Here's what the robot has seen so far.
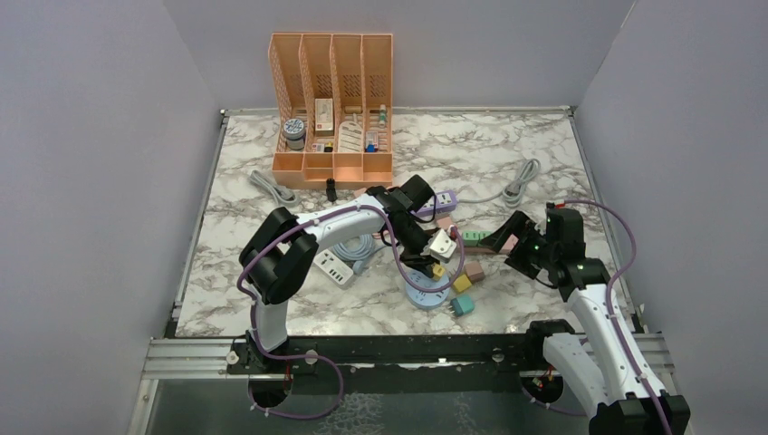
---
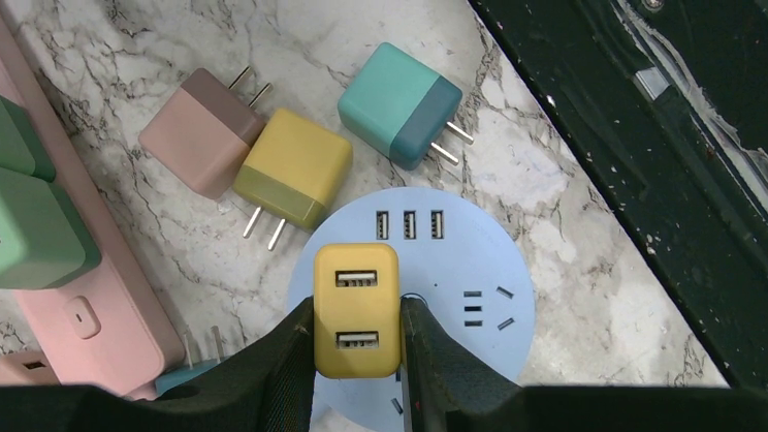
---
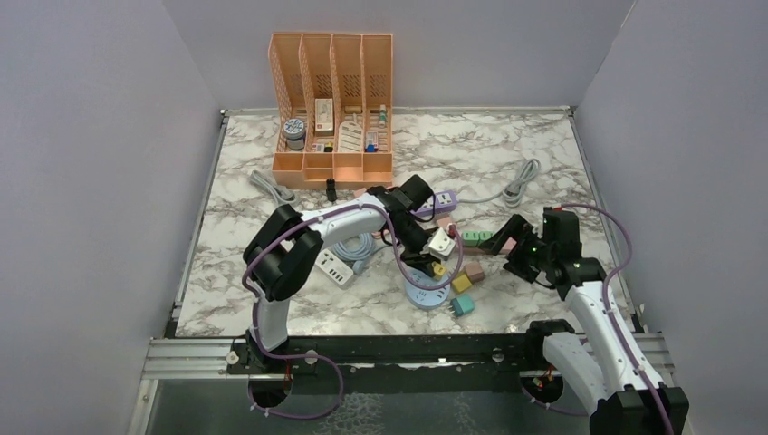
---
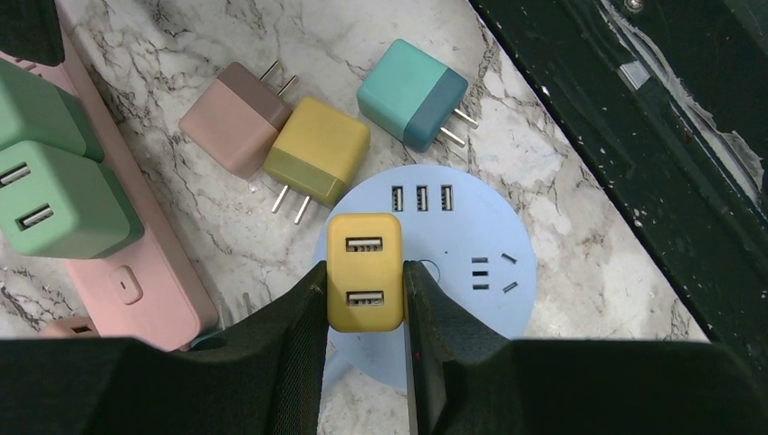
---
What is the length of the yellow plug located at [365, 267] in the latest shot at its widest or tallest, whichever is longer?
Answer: approx. 4.0 centimetres
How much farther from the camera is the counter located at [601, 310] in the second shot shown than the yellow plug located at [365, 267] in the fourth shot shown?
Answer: 9.3 centimetres
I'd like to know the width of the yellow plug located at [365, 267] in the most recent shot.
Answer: approx. 2.5 centimetres
